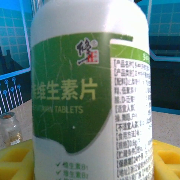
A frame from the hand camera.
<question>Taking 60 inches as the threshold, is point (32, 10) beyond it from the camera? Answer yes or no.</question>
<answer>No.</answer>
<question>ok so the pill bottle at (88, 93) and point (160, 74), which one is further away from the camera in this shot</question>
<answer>point (160, 74)</answer>
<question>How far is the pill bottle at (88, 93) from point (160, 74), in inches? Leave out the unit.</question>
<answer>24.9</answer>
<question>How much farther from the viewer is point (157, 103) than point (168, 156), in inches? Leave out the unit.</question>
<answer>22.7</answer>
